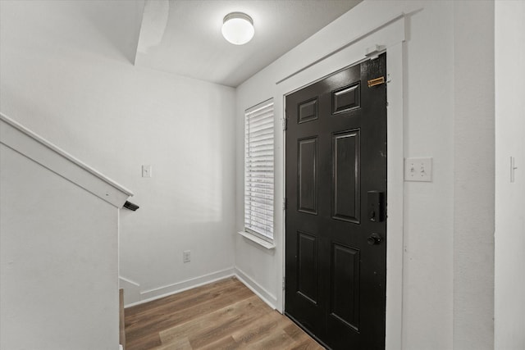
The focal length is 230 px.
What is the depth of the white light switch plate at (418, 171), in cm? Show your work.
Edges: (404, 169), (432, 169)
True size ≈ 13.9 cm
Size in pixels = 432 − 404 = 28 px
Distance from the camera = focal length × true size ÷ size in pixels = 230 × 13.9 ÷ 28 = 114.2 cm
